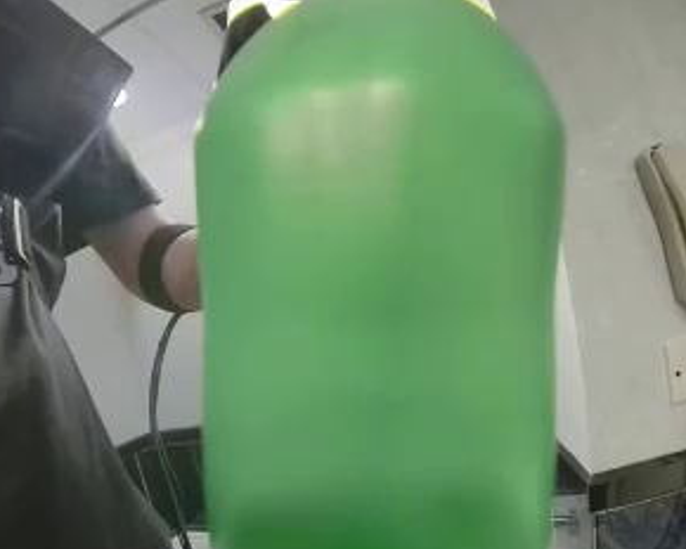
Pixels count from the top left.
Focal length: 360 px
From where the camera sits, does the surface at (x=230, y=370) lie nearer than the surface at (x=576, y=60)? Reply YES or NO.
YES

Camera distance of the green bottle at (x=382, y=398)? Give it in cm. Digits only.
3.6

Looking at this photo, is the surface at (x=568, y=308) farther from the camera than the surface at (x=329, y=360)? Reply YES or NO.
YES

